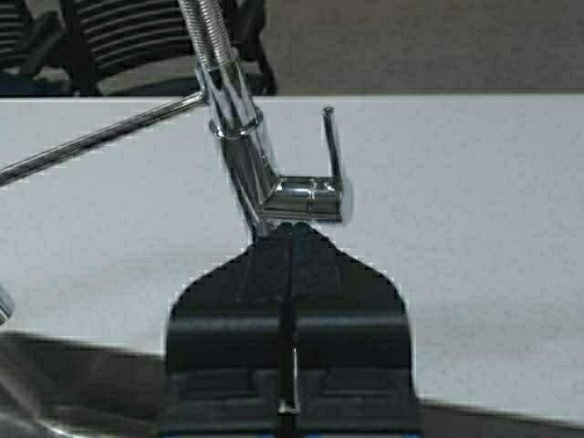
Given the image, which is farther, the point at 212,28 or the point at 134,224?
the point at 134,224

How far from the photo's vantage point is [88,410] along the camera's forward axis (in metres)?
0.641

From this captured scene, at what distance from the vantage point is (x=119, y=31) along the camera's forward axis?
1509mm

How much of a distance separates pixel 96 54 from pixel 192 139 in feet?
3.158

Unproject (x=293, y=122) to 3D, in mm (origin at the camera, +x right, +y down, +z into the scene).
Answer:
(-29, -101, 727)

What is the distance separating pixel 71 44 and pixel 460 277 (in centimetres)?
131.8

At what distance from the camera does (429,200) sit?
1.874 feet

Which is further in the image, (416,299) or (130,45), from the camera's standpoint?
(130,45)

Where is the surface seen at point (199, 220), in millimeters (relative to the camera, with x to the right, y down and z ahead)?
(-123, 17, 614)

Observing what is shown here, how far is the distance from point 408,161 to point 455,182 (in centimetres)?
5.9

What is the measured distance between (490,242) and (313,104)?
0.319 metres

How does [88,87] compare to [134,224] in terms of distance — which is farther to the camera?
[88,87]

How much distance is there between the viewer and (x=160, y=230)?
0.615 meters

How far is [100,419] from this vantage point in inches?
24.94

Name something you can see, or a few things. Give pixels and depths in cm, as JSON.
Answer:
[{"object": "faucet", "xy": [274, 183], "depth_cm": 44.5}]

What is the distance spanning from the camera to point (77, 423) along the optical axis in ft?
2.084

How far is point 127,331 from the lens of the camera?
0.528m

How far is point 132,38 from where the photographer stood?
152.8 cm
